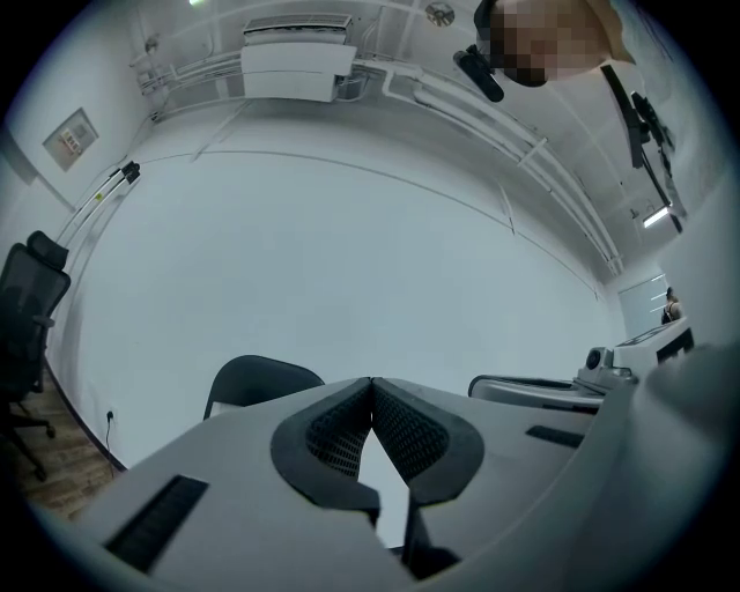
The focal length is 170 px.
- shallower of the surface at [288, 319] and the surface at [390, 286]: The surface at [288, 319].
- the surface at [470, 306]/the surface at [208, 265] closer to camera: The surface at [208, 265].
